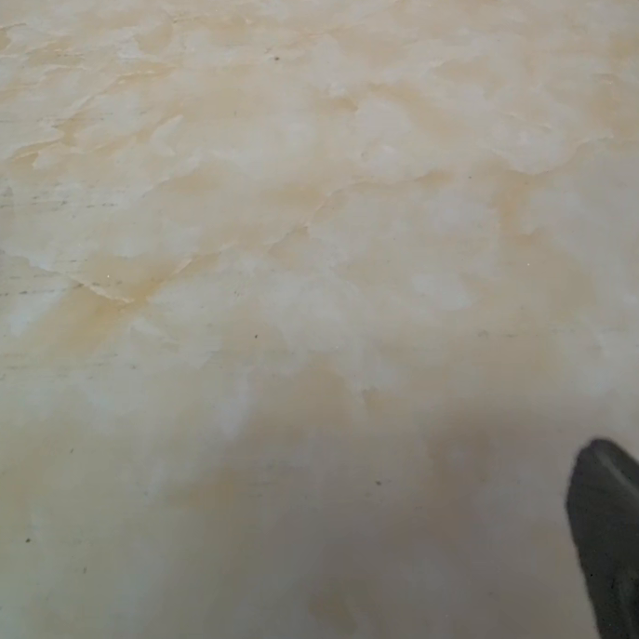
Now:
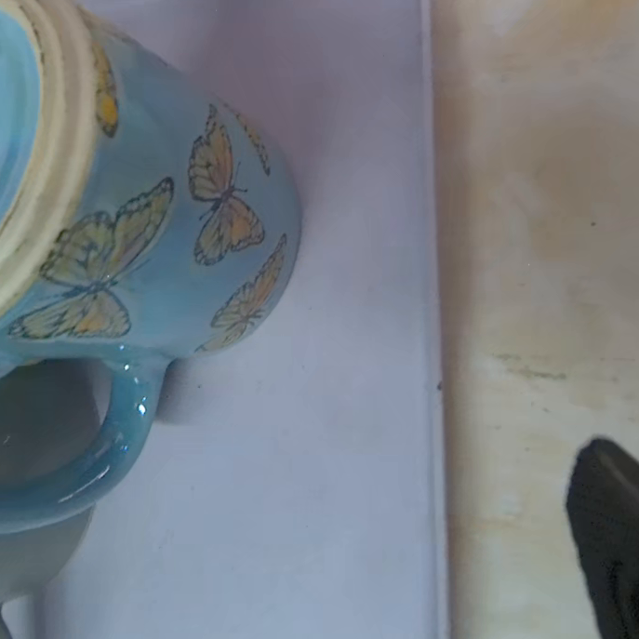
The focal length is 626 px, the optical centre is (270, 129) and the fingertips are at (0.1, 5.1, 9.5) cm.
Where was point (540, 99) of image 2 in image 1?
[26, 401]
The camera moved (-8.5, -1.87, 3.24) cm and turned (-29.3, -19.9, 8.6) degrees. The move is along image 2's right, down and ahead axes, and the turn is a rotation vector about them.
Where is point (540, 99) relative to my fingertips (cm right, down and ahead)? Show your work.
Match in image 1: (26, 401)
Lens distortion: small
Corrected for the turn = (26, 401) rotated by (29.3, 19.9, -8.6) degrees = (282, 71)
Disparity in x = 282 − 540 = -258 px
Pixels from centre = 282 − 270 = 12 px
Depth = (focal length × move right − pixels from centre × move ahead) ÷ disparity = (626 × (-8.5) − 12 × 3.24) ÷ (-258) = (-5321 − 38.88) ÷ (-258) = -5359.88 ÷ (-258) = 20.8 cm
Right of the camera = (x − centre x) × depth ÷ focal length = (540 − 270) × 20.8 ÷ 626 = 9.0 cm
Down from the camera = (y − centre y) × depth ÷ focal length = (99 − 129) × 20.8 ÷ 626 = -1.0 cm
From the fingertips = (right, down, depth) − fingertips = (9.0, -1.0, 20.8) − (0.1, 5.1, 9.5) = (8.9, -6.1, 11.3) cm
If I closed now, would that point be between the fingertips? no
